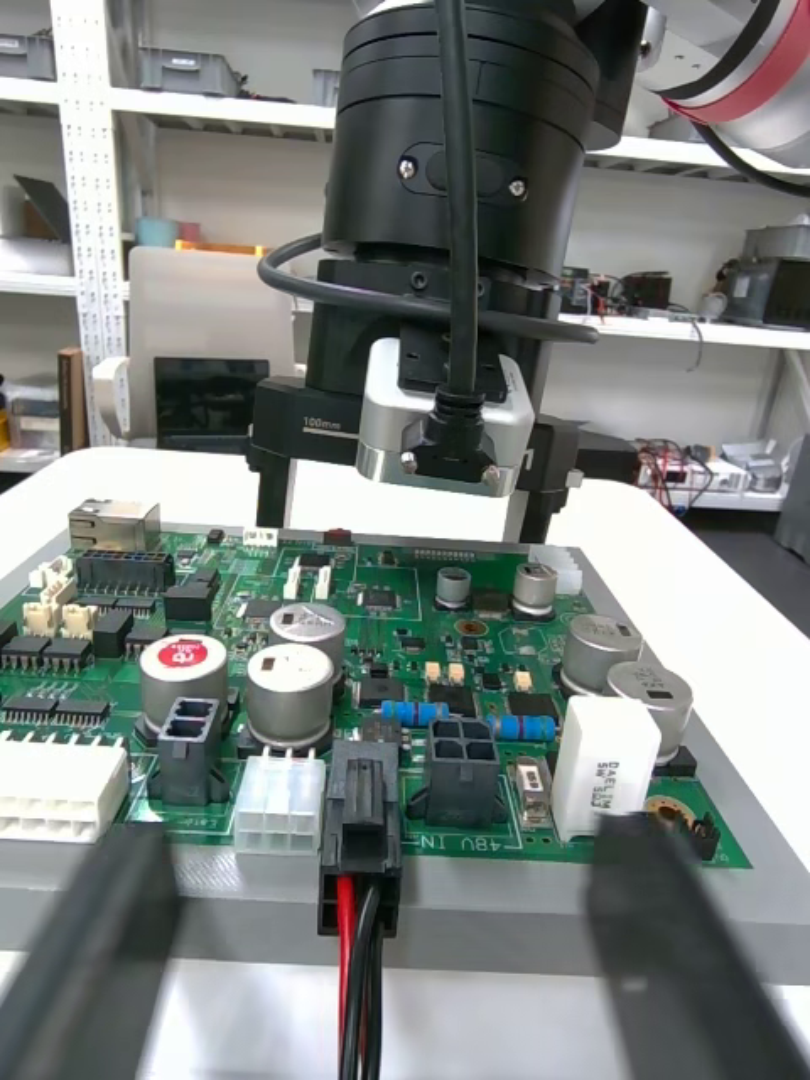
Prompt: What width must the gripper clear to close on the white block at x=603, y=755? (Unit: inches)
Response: Somewhere near 0.6 in.

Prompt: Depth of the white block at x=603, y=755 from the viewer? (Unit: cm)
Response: 11.6 cm from the camera.

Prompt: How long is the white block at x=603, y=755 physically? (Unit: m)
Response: 0.025 m end to end.

